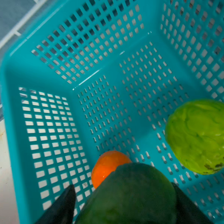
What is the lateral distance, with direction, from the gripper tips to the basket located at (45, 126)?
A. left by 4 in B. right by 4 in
A
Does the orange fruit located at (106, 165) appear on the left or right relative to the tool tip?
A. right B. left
B
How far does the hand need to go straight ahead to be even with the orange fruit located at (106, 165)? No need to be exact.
2 in
